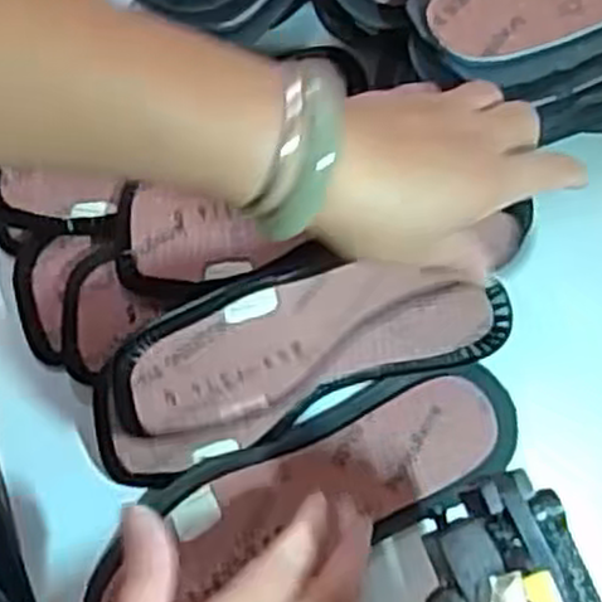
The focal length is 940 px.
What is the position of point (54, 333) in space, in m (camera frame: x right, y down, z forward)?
(-0.131, 0.016, 0.521)

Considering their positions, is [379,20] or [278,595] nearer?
[278,595]

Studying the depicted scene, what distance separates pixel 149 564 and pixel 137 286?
147 millimetres

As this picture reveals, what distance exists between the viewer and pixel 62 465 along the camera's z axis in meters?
0.519

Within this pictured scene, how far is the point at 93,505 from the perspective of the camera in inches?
20.27

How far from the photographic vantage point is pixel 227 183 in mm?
348

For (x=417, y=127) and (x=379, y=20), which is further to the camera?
(x=379, y=20)

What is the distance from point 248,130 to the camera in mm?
335

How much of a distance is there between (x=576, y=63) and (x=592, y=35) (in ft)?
0.056

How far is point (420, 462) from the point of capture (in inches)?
20.06

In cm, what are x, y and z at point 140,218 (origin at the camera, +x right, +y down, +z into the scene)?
(-8.3, -4.4, 49.8)

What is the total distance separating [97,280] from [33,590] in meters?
0.155

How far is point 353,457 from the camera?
50.9cm

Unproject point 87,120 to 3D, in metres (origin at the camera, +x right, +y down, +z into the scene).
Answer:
(-0.072, -0.061, 0.319)

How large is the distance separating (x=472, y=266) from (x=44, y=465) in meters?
0.251

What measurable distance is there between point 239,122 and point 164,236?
0.174 meters

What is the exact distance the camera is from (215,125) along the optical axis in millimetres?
330

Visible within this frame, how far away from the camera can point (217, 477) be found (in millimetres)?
501

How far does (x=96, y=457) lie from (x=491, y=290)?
23.0cm

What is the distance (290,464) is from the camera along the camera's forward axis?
50.1 cm
